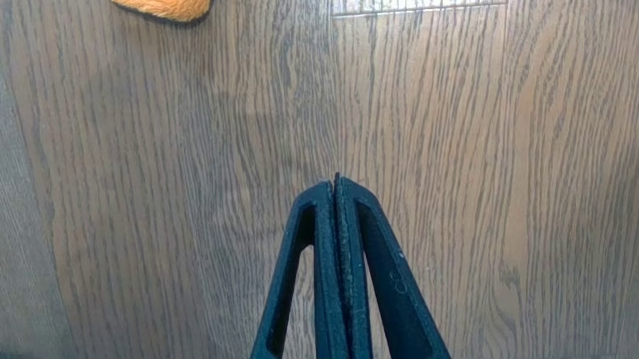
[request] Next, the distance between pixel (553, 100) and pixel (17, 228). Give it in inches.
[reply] 17.8
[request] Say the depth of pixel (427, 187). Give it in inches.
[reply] 17.4
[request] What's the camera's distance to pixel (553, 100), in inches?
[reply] 16.9
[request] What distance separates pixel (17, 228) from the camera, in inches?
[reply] 17.1
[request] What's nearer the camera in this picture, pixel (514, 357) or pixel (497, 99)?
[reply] pixel (497, 99)
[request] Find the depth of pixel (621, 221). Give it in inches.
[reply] 18.3
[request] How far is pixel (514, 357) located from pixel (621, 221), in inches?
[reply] 6.1
